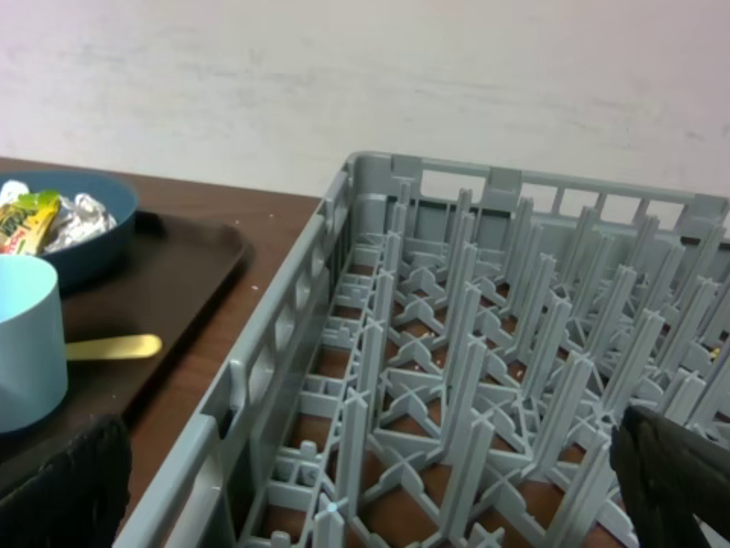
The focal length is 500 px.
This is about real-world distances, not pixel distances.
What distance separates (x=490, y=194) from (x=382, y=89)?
0.605 feet

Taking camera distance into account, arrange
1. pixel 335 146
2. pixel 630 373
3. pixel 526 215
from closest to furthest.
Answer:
pixel 630 373
pixel 526 215
pixel 335 146

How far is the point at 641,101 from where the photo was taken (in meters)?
0.53

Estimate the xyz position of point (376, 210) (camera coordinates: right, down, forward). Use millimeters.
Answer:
(12, -64, 505)

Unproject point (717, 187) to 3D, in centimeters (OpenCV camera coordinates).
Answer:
(40.6, -9.9, 56.5)

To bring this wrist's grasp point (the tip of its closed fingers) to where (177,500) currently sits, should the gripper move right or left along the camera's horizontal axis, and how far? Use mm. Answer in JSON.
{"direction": "left", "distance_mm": 61}

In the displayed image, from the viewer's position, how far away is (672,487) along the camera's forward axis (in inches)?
2.85

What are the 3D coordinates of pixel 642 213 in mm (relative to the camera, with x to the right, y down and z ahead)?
(266, -58, 472)

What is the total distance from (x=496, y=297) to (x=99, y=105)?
537 mm

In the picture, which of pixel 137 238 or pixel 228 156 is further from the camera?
pixel 228 156

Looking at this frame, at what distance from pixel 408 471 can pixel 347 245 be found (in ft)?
0.79

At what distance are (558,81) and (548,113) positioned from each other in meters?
0.04

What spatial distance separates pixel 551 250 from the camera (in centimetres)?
48.9

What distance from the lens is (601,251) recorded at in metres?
0.44

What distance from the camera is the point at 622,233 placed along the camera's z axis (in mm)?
473

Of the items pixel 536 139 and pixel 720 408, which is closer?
pixel 720 408

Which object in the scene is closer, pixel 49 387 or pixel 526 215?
pixel 49 387

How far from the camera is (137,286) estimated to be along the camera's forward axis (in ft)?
1.40

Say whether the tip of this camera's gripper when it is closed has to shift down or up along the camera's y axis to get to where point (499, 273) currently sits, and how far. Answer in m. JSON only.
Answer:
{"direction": "up", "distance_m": 0.035}

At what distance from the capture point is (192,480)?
172 millimetres

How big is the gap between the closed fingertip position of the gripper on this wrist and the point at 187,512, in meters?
0.13

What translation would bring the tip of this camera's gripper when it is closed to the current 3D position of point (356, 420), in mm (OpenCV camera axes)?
(-3, 33, 131)

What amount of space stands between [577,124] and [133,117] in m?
0.54

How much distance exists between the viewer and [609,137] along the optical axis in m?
0.55

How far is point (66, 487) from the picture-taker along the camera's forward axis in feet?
0.26

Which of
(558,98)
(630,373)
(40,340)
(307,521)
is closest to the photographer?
(307,521)

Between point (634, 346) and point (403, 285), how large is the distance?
19.2cm
